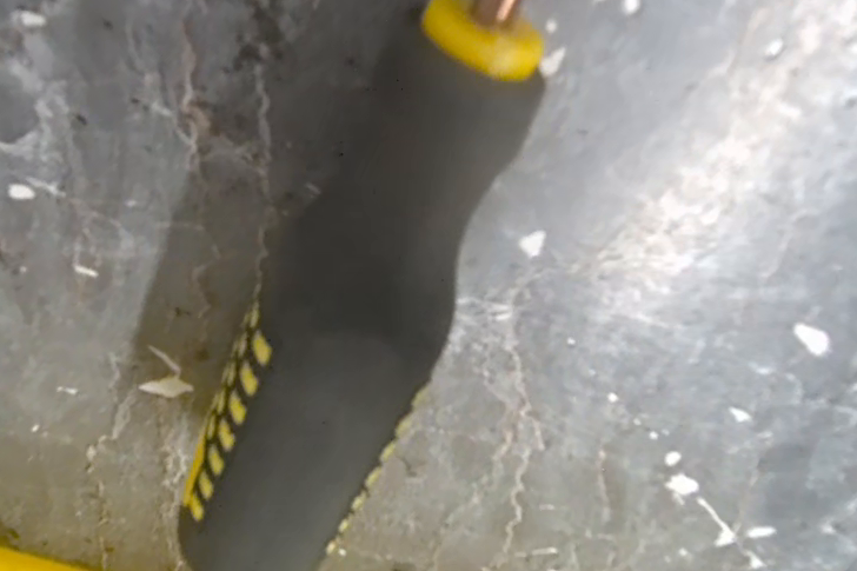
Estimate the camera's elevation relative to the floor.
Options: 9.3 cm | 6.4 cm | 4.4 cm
9.3 cm

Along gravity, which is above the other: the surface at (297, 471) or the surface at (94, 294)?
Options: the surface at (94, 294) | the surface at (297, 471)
the surface at (297, 471)

